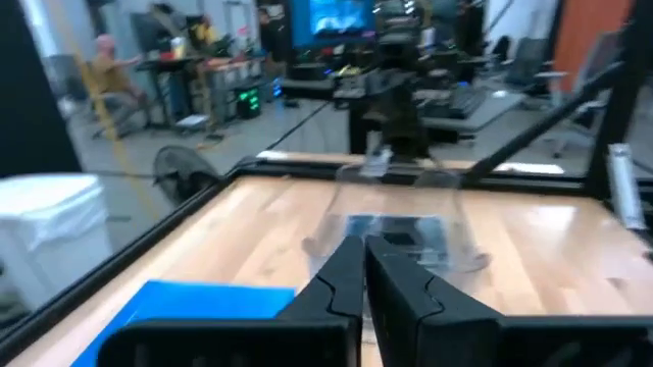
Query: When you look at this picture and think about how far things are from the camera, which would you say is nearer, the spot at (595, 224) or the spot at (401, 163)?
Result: The spot at (595, 224).
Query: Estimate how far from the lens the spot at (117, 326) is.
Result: Estimated at 13.8 inches.
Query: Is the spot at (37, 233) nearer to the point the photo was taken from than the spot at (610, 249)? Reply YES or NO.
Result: NO
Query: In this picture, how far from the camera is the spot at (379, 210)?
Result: I'd say 23.8 inches.
